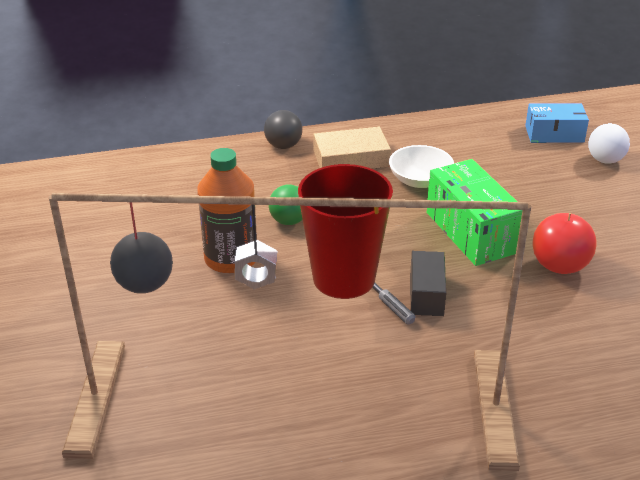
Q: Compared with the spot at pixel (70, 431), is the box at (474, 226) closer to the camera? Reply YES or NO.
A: NO
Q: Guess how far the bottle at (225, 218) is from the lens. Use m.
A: ~1.130m
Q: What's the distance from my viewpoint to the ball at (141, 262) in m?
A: ~0.869m
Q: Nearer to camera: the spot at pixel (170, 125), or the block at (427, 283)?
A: The block at (427, 283)
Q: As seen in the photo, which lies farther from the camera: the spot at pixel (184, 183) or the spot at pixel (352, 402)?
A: The spot at pixel (184, 183)
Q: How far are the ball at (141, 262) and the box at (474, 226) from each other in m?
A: ~0.462m
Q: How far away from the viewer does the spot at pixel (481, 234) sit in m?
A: ~1.160m
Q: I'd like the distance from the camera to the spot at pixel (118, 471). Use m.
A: ~0.941m
